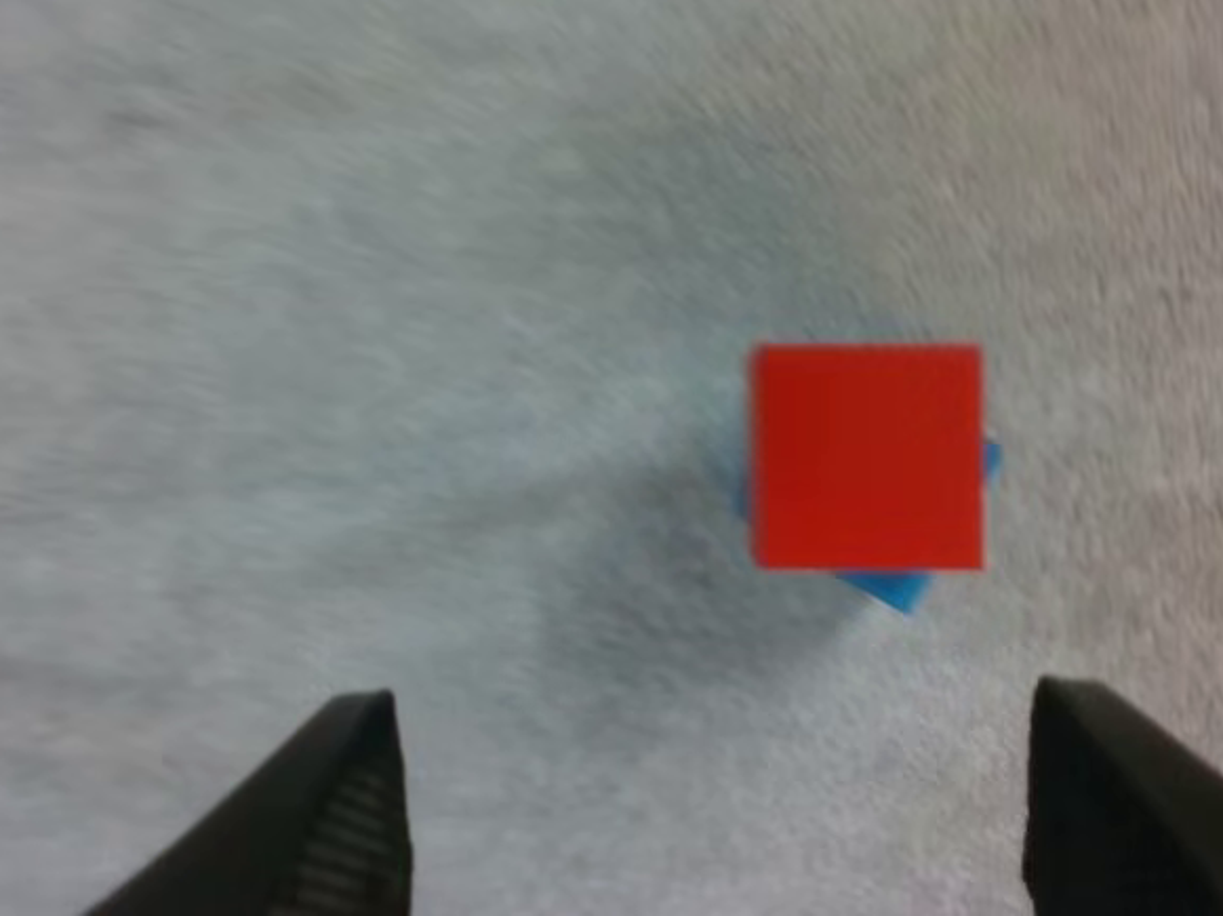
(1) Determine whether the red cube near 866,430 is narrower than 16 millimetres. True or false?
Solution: False
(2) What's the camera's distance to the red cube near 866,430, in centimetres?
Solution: 21.8 centimetres
